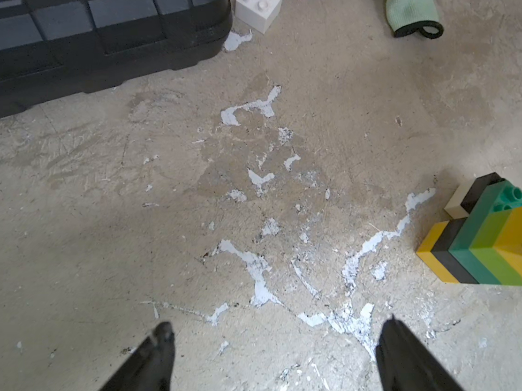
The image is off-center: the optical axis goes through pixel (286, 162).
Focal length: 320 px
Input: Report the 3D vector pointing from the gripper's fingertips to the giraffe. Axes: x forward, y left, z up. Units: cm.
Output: (9.7, -12.6, 0.2)
